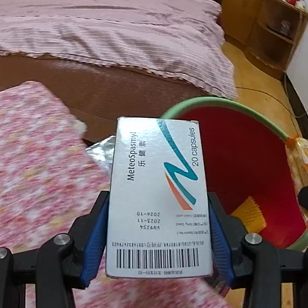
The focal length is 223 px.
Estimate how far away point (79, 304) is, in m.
0.13
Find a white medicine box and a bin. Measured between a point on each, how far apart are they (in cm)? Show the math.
White medicine box: at (158, 201), depth: about 10.3 cm
Bin: at (196, 102), depth: about 30.5 cm
Gap in the image plane: about 9.6 cm
Depth gap = 30.5 - 10.3 = 20.2 cm
Straight-line distance = sqrt(gap in the image plane^2 + depth gap^2) = sqrt(9.6^2 + 20.2^2) = 22.4 cm
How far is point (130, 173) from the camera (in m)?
0.11
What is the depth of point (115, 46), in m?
0.64
